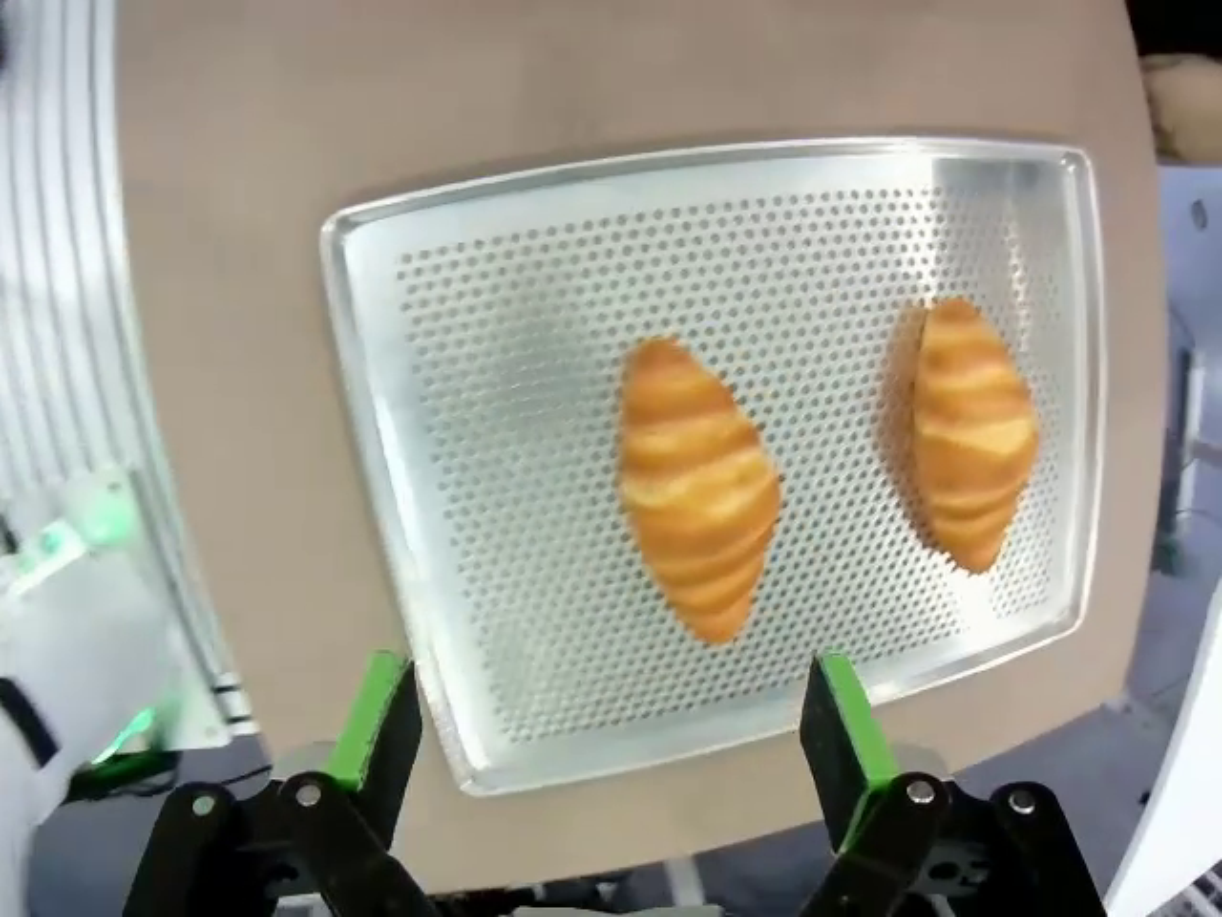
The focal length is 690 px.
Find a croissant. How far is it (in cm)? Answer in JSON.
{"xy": [697, 476], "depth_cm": 28.1}
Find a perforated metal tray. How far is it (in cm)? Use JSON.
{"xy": [493, 300], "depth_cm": 29.6}
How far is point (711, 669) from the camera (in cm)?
35.7
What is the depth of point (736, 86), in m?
0.282
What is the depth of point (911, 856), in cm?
7.4
